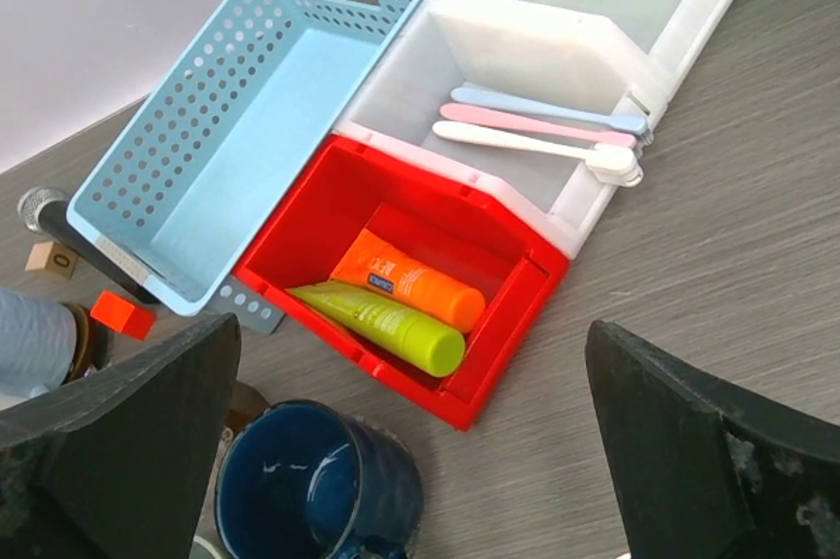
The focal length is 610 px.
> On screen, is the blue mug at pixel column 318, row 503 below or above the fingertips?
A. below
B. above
A
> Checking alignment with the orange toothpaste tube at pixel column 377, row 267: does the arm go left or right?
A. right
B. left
B
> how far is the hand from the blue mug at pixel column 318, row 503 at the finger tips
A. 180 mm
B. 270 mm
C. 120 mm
B
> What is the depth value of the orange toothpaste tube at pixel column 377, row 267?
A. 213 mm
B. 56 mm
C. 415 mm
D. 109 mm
C
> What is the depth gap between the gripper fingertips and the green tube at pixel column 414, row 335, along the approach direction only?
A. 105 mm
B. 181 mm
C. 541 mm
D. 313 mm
A
